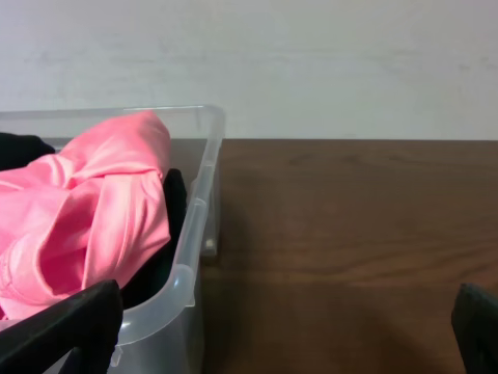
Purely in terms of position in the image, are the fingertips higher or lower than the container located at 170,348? Higher.
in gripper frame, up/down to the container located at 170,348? Down by 0.084 metres.
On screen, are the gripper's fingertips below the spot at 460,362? No.
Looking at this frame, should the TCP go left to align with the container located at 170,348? Yes.
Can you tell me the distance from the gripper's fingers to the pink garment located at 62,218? 0.121 metres.
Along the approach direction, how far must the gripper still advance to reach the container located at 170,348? 0.056 metres.
